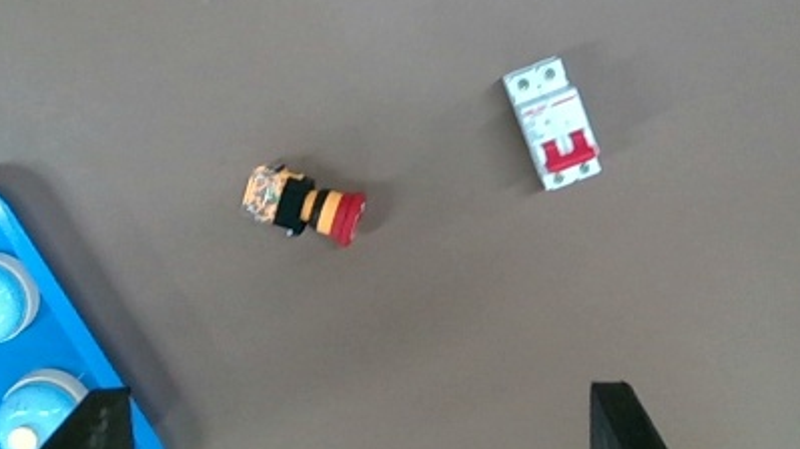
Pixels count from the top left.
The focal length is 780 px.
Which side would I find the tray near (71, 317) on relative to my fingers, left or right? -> left
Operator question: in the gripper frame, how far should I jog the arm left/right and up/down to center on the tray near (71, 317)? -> left 8.7 inches, down 4.7 inches
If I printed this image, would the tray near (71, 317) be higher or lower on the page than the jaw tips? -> higher
